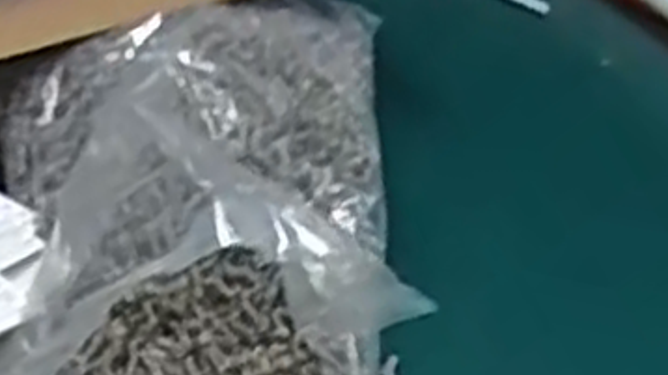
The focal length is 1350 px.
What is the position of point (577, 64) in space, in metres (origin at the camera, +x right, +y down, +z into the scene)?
(0.121, -0.061, 0.683)

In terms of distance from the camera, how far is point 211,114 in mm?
530

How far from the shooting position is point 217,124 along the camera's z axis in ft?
1.739

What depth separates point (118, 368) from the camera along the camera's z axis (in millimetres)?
506

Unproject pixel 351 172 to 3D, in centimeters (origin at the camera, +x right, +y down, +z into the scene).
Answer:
(0.7, -0.6, 54.9)

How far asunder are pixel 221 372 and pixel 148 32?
0.149m

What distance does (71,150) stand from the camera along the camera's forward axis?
54.8 cm

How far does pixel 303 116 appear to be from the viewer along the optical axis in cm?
55.4

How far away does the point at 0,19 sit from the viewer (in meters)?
0.604

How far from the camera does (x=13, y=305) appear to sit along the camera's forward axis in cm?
49.8

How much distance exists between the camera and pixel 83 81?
0.566 m

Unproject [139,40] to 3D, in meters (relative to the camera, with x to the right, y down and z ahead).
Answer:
(-0.081, -0.061, 0.561)

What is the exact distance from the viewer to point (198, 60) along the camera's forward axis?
539 millimetres
